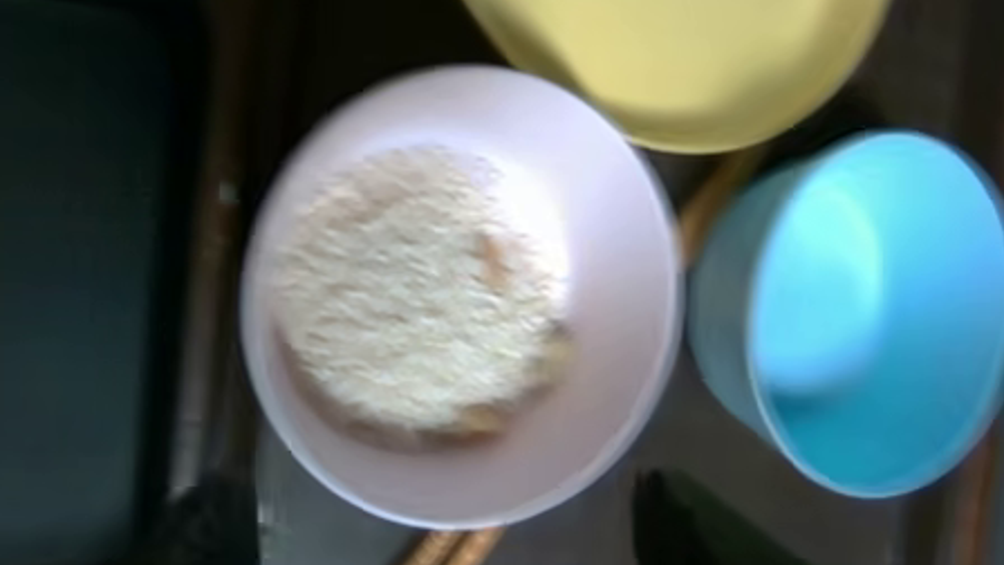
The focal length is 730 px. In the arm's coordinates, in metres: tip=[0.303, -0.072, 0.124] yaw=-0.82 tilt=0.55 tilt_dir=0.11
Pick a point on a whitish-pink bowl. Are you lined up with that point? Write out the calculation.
Whitish-pink bowl: at (590, 400)
Going straight down, the gripper lands at: (297, 357)
Gap right in the image: about 0.085 m
Gap up in the image: about -0.015 m
Image right, in the arm's axes = (cos(yaw), sin(yaw)) = (cos(-0.82), sin(-0.82)) = (0.682, -0.731)
Image up, in the arm's axes = (-sin(yaw), cos(yaw)) = (0.731, 0.682)
Move = gap right * image right + gap up * image up = 0.085 * (0.682, -0.731) + (-0.015) * (0.731, 0.682) = (0.047, -0.072) m
New position = tip + move = (0.303, -0.072) + (0.047, -0.072) = (0.350, -0.144) m
Distance to move = sqrt(0.047^2 + (-0.072)^2) = 0.086 m
Lined up (within 0.02 m)? 0.086 >= 0.02, so no
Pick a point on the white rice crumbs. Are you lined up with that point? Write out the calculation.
White rice crumbs: at (415, 285)
Going straight down, the gripper lands at: (297, 357)
Gap right in the image: about 0.035 m
Gap up in the image: about 0.019 m
Image right, in the arm's axes = (cos(yaw), sin(yaw)) = (cos(-0.82), sin(-0.82)) = (0.682, -0.731)
Image up, in the arm's axes = (-sin(yaw), cos(yaw)) = (0.731, 0.682)
Move = gap right * image right + gap up * image up = 0.035 * (0.682, -0.731) + 0.019 * (0.731, 0.682) = (0.038, -0.013) m
New position = tip + move = (0.303, -0.072) + (0.038, -0.013) = (0.341, -0.085) m
Distance to move = sqrt(0.038^2 + (-0.013)^2) = 0.040 m
Lined up (within 0.02 m)? 0.040 >= 0.02, so no
